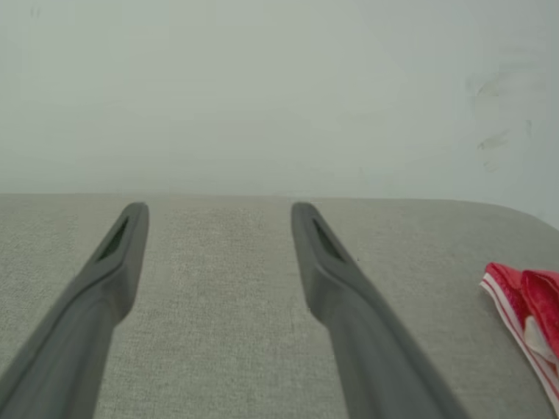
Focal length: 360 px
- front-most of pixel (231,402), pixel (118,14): Pixel (231,402).
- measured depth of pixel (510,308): 11 inches.
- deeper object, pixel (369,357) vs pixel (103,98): Pixel (103,98).
